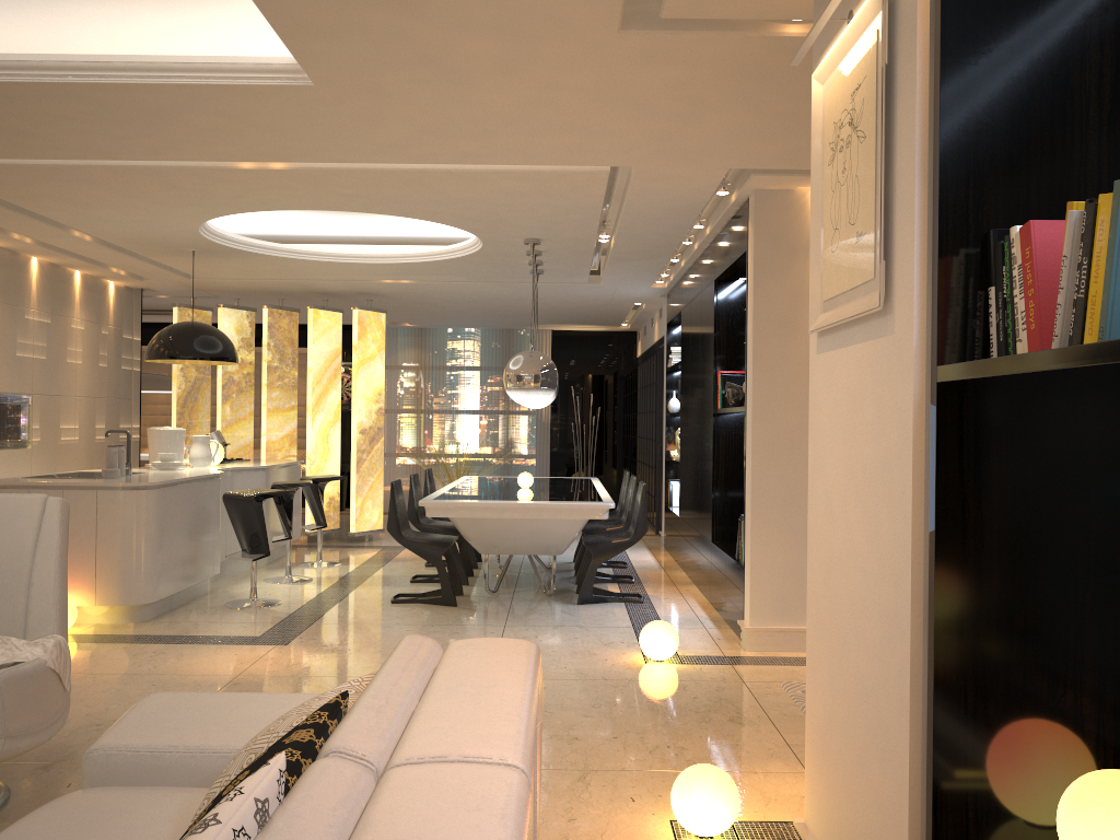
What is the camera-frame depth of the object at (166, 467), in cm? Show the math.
Edge pixels: (149, 468), (186, 466)
Actual span across the view ≈ 28.2 cm
Span in pixels = √((186 − 149)² + (468 − 466)²) = 37 px
Focal length ≈ 970 px
Distance from the camera = focal length × actual span / span in pixels = 970 × 28.2 / 37 = 739.3 cm
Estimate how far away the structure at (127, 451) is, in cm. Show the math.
Edge pixels: (107, 430), (130, 474)
Actual span across the view ≈ 34.1 cm
Span in pixels = √((130 − 107)² + (474 − 430)²) = 50 px
Distance from the camera = focal length × actual span / span in pixels = 970 × 34.1 / 50 = 661.5 cm
